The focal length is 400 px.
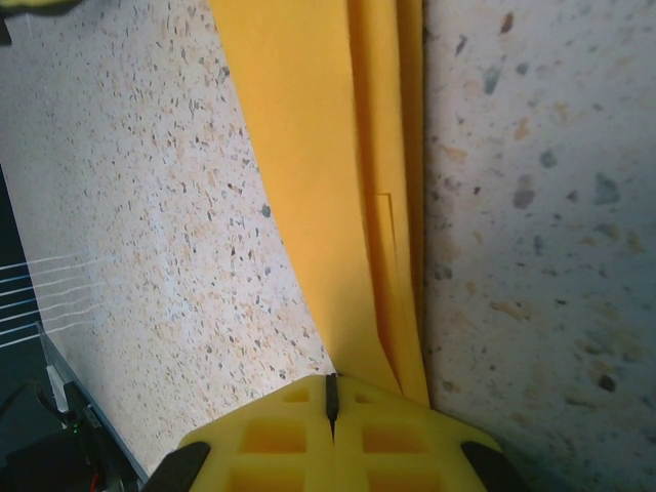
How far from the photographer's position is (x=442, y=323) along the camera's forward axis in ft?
0.23

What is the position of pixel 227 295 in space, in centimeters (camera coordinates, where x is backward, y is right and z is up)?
(-12.8, -3.3, -1.4)

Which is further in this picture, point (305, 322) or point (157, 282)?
point (157, 282)

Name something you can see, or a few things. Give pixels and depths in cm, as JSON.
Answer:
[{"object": "paper plane", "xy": [328, 154], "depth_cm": 7.6}]

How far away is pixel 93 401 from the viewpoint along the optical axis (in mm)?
375

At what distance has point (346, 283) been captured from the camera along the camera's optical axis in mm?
81

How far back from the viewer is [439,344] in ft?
0.24

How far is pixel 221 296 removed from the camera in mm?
130

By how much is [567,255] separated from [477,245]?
13 mm

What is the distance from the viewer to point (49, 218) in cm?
32.9

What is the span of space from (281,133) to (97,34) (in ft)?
0.42

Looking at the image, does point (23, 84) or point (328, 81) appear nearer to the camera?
point (328, 81)

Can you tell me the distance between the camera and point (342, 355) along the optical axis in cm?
8.8

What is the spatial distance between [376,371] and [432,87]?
54 millimetres

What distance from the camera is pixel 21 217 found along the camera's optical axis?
0.47m

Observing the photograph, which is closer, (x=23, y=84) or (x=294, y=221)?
(x=294, y=221)

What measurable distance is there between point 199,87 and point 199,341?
3.58 inches

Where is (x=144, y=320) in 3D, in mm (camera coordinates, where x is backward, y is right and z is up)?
(-198, -92, -35)
